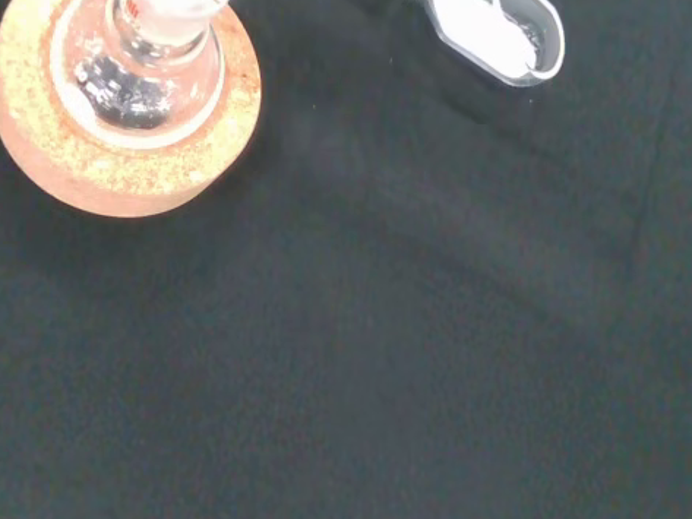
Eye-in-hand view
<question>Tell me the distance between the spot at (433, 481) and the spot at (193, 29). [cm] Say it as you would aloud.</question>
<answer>eighteen centimetres</answer>
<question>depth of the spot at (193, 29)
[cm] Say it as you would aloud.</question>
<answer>twenty-three centimetres</answer>
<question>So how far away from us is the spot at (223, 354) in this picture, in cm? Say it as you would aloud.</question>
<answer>twenty-nine centimetres</answer>
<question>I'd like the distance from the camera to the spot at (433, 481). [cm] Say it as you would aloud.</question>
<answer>thirty-two centimetres</answer>
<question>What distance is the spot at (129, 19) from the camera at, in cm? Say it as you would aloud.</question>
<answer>twenty-three centimetres</answer>
